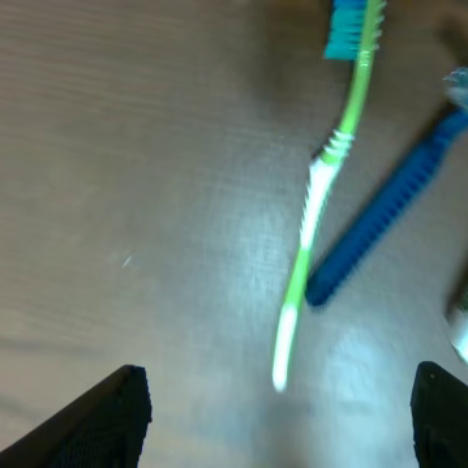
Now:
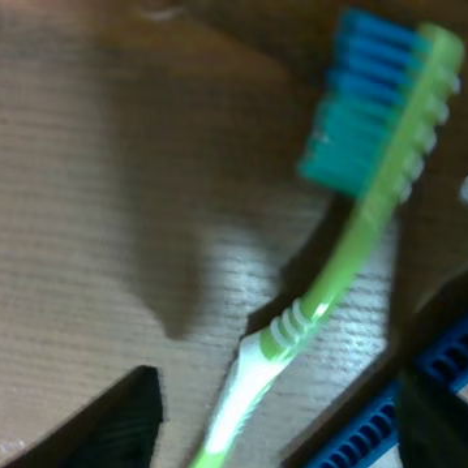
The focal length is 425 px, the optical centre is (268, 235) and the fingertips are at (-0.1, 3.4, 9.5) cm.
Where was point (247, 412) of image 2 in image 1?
[321, 202]
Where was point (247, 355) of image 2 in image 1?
[315, 167]
